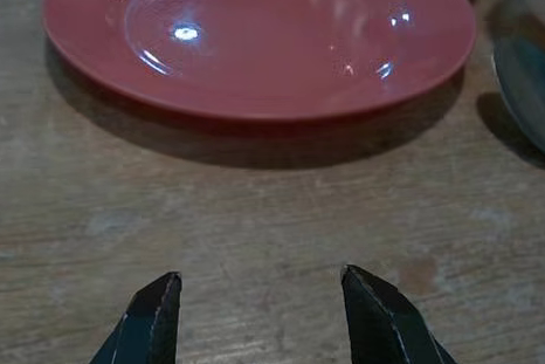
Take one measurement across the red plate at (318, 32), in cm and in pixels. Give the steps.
Actual size ≈ 17.7 cm
Edges: (47, 32), (474, 32)
Size in pixels = 474 − 47 = 427 px
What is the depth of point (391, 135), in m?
0.190
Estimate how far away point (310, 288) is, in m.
0.144
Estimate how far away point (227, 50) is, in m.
0.222
